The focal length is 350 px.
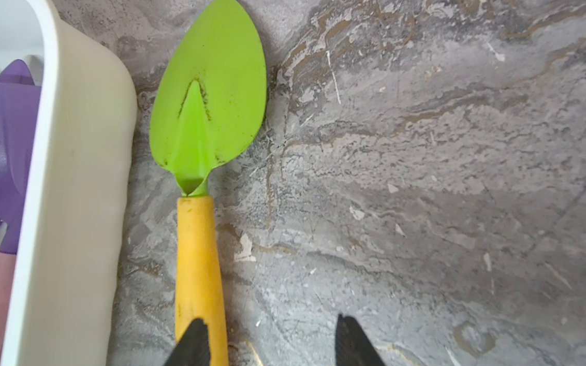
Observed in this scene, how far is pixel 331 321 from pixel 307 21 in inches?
5.53

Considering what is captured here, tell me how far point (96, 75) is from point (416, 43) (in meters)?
0.156

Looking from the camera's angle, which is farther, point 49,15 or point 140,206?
point 140,206

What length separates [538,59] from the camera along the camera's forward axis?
0.478 feet

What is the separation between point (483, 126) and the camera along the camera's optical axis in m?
0.152

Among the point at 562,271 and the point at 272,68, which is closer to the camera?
the point at 562,271

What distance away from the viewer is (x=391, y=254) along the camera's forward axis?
0.534 ft

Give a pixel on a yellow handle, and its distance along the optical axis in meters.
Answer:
[199,274], 0.162 meters

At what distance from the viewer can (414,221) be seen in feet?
0.525

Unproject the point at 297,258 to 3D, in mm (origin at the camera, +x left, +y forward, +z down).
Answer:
(-2, 176, 34)

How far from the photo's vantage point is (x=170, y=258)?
0.650ft

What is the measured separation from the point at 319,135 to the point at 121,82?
11.3cm

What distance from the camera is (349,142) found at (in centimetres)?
17.0

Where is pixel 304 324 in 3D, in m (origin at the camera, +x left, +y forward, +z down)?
(-0.005, 0.174, 0.062)

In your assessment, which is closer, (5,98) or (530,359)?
(530,359)

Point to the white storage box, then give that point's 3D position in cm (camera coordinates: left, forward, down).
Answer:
[68,156], at (9.9, 14.7, -1.1)

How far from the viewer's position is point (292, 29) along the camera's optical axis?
18.1cm

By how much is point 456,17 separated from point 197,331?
0.158 meters

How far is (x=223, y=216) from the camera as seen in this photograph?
189mm
